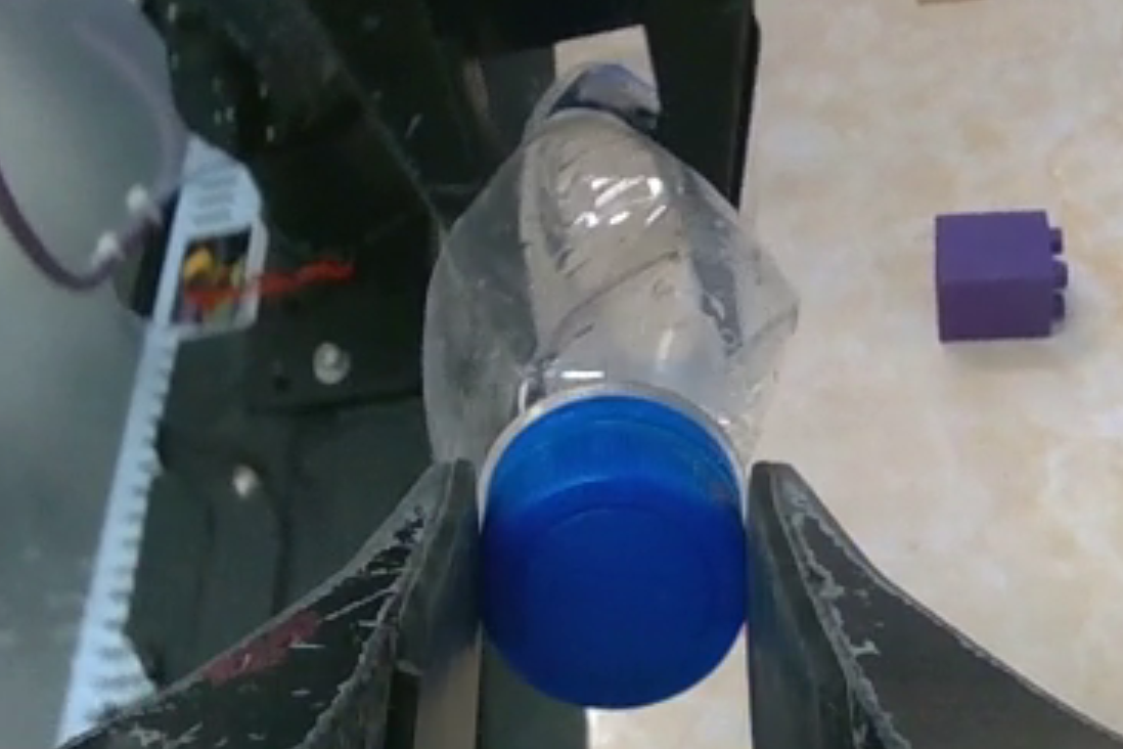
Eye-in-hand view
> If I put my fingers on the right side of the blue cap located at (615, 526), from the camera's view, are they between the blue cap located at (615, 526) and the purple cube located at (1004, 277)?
Yes.
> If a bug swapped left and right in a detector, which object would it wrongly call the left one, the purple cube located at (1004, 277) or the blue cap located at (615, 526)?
The purple cube.
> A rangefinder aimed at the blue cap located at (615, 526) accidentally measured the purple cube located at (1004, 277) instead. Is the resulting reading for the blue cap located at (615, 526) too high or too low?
Too high.
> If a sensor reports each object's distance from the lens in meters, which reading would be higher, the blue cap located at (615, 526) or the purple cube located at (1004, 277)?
The purple cube.
